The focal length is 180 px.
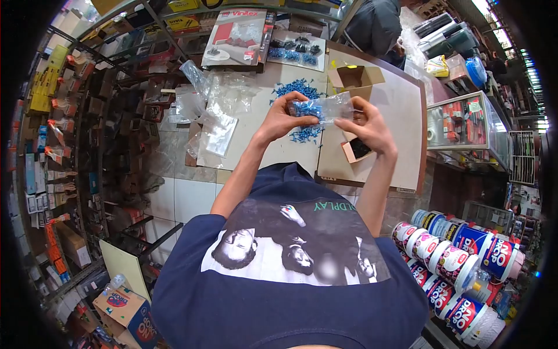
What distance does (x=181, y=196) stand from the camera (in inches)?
55.30

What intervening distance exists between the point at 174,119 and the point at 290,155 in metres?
1.137

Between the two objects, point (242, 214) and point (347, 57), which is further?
point (347, 57)

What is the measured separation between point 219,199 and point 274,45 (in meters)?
0.659

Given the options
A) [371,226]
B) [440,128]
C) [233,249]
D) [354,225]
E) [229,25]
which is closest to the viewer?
[233,249]

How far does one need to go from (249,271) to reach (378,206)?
0.289 meters

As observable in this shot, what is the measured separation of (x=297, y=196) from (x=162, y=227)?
166.8 cm

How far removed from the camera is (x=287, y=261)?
0.670 ft

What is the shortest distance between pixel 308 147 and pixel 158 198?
1.515m

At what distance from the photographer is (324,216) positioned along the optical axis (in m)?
0.312

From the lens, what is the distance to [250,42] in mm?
526

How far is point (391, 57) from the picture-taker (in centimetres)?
95.6

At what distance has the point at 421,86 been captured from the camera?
0.729 metres

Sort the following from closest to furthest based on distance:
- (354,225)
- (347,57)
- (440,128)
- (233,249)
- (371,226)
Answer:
(233,249), (354,225), (371,226), (347,57), (440,128)

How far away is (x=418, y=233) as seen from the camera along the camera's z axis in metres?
1.288

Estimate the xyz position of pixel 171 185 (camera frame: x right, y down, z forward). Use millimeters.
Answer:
(-979, 105, 1386)

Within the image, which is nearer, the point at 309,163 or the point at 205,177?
the point at 309,163

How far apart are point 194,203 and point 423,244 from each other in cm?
210.4

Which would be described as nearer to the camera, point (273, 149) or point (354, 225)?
point (354, 225)

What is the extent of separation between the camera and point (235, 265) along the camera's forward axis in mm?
191

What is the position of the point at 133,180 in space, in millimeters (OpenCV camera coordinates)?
(-1367, 59, 1244)

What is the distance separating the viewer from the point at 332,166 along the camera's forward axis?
0.698 meters

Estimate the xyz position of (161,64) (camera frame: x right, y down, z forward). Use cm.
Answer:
(-95.5, -87.1, 98.3)
